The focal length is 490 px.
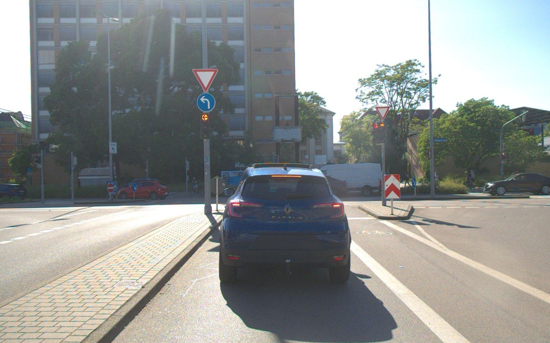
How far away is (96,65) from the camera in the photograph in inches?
2077

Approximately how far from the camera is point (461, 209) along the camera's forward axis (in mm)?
18001

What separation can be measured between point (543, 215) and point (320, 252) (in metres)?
12.6

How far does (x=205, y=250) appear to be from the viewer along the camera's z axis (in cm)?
930

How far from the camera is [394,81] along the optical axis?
226 ft

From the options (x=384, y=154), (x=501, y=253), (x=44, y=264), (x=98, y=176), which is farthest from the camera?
(x=98, y=176)

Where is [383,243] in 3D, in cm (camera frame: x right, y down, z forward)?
(230, 146, 1032)

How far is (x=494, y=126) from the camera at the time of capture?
43.3m

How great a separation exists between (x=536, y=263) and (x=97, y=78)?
59477mm

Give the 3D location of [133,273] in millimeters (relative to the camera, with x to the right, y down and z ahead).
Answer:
(-1936, 1332, 6741)

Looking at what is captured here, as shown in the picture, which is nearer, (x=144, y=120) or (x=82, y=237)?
(x=82, y=237)

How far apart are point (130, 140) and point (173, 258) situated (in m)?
45.6

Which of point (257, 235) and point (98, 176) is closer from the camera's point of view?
point (257, 235)

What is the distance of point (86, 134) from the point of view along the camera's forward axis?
54.8 metres

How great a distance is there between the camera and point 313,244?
614 centimetres

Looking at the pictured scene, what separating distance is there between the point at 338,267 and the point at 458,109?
1838 inches

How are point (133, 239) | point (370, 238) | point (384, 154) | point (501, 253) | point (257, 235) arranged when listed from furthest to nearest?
point (384, 154)
point (370, 238)
point (133, 239)
point (501, 253)
point (257, 235)

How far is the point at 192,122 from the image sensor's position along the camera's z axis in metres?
56.4

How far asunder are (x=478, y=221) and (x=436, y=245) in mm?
5073

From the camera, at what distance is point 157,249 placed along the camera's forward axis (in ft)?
28.9

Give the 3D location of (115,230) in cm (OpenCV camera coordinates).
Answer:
(-421, 148, 1305)

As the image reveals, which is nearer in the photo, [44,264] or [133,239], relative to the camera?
[44,264]

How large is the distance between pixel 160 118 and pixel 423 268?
48062 mm
